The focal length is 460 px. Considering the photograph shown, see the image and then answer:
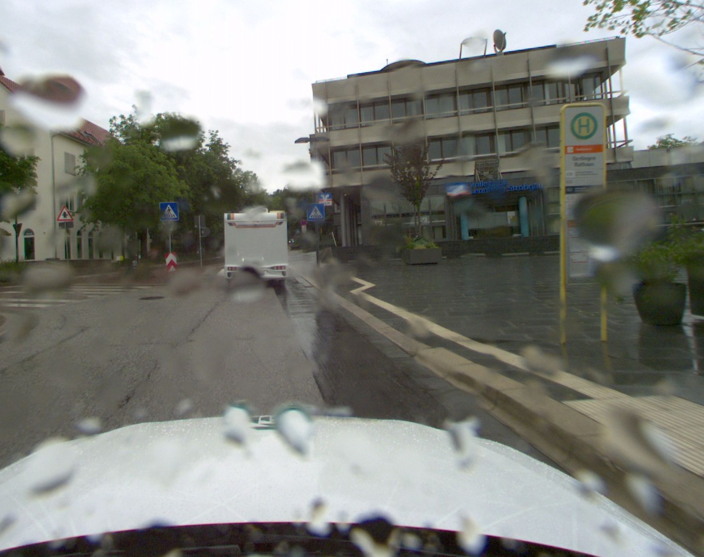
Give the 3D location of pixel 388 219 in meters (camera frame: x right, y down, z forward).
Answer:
(2.28, -4.12, 33.52)

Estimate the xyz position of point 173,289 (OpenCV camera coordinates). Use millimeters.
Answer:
(-6283, 418, 15418)

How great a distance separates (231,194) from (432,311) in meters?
35.0

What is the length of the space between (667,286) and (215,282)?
1445 centimetres

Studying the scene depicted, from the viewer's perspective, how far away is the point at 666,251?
24.7ft

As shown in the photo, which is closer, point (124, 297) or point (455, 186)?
point (124, 297)

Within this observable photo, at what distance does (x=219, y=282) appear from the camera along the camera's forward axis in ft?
58.7

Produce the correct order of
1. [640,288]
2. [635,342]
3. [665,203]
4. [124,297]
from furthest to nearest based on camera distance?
[665,203], [124,297], [640,288], [635,342]

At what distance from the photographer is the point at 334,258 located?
27070 millimetres

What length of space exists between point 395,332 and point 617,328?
9.80 ft

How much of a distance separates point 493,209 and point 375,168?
9.70 metres

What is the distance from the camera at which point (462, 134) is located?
36513 mm

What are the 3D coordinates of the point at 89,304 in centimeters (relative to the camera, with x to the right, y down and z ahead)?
(-723, 75, 1173)

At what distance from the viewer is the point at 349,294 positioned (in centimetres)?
1293

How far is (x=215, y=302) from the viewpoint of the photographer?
39.9 ft

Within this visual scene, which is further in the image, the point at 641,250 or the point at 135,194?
the point at 135,194

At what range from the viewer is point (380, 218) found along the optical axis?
110ft

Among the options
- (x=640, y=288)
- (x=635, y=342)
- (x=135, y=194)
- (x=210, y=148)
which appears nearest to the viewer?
(x=635, y=342)

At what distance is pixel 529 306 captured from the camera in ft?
32.1

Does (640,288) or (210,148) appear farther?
(210,148)

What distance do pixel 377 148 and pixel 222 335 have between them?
108 feet

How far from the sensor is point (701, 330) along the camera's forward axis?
785 centimetres

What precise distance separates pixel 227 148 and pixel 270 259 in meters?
31.9
